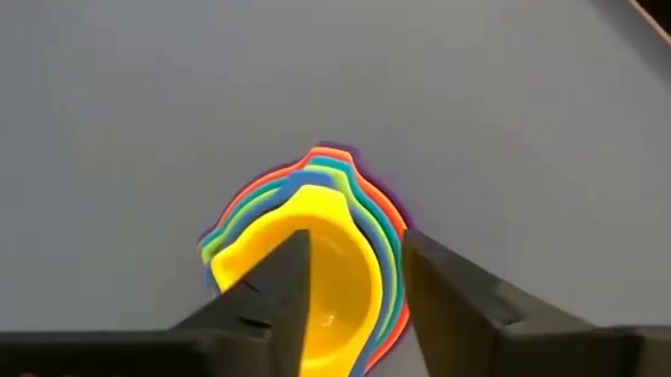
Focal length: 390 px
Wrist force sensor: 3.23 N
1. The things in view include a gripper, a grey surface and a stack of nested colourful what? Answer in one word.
Cups
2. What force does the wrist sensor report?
3.23 N
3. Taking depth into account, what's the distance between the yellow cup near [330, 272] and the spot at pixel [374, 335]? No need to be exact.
Somewhere around 0.03 metres.
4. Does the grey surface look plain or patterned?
The grey surface looks plain, with no pattern on it.
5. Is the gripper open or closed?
The gripper is open, with a gap between its two fingers.
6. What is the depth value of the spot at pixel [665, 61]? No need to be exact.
0.22 metres.
